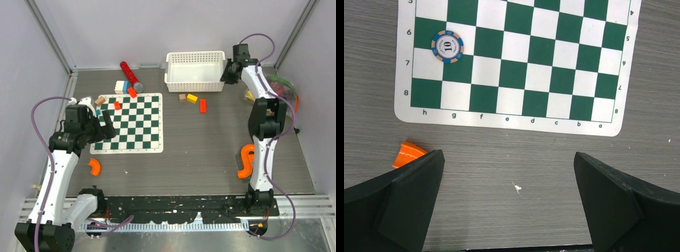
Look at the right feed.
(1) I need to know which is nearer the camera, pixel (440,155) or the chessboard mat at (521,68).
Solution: The closer one is pixel (440,155).
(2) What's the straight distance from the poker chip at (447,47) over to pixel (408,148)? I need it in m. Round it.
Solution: The distance is about 0.14 meters.
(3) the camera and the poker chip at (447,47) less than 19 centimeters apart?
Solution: no
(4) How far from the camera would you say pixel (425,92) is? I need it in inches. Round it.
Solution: Looks like 11 inches.
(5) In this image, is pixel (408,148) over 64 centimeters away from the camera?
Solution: no
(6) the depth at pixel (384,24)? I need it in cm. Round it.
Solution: The camera is 27 centimeters from pixel (384,24).
